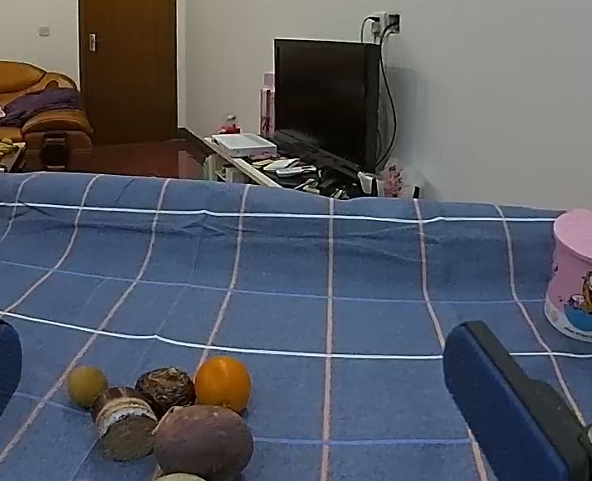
Depth reading at the spot at pixel column 500, row 142 (feet)?
4 feet.
Depth reading at the spot at pixel column 563, row 377 (feet)?
1 foot.
Depth reading at the spot at pixel column 398, row 25 (feet)?
5 feet.
Depth reading at the spot at pixel column 163, row 123 (feet)?
15 feet.
Depth reading at the spot at pixel column 85, row 93 (feet)?
13 feet.
Now determine: the spot at pixel column 123, row 263 or the spot at pixel column 25, row 434, which is farther from the camera?
The spot at pixel column 123, row 263.
